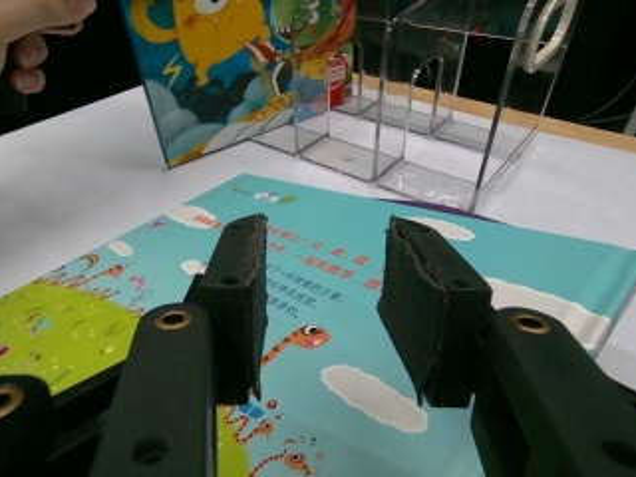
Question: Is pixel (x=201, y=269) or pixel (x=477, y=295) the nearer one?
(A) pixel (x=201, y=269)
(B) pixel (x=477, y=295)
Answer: (B) pixel (x=477, y=295)

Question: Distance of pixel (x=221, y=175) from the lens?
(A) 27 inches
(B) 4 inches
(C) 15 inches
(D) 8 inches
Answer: (C) 15 inches

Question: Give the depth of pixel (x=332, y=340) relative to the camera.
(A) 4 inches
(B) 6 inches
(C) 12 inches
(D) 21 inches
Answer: (B) 6 inches

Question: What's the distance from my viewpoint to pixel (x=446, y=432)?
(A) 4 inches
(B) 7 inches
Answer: (A) 4 inches

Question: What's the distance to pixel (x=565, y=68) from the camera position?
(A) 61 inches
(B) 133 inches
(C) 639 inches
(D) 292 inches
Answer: (A) 61 inches

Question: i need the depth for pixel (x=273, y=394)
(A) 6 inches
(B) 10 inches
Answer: (A) 6 inches

